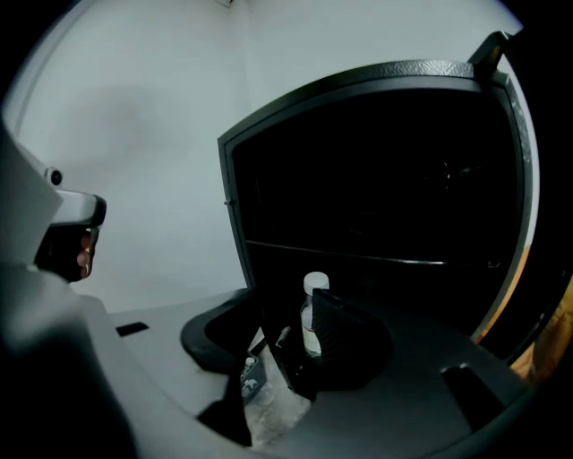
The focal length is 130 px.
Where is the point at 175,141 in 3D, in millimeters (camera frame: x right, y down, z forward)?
(-404, -312, 367)

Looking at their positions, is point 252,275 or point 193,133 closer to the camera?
point 252,275

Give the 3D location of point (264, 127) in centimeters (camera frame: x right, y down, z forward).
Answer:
(-2.5, -11.5, 13.7)

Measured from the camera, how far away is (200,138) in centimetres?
43.9

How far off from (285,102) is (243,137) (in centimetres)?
7.1

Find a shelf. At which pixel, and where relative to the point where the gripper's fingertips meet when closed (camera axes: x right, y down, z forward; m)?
(359, 256), offset (0.083, -0.021, 0.021)

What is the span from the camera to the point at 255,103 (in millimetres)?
455

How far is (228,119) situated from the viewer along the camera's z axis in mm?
525

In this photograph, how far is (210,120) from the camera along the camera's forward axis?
1.505 ft

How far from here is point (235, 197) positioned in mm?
195

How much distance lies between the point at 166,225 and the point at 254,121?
45.8 cm

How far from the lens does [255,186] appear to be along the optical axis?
0.698 feet

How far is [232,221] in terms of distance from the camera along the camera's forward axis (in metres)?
0.216

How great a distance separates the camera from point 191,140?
412mm

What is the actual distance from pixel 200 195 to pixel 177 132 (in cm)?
26.7

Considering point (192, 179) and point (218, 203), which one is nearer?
point (192, 179)

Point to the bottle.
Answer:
[307,319]

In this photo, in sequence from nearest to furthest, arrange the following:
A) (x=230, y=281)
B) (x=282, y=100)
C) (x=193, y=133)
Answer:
(x=282, y=100), (x=193, y=133), (x=230, y=281)

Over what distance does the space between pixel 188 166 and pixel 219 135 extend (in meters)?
0.209
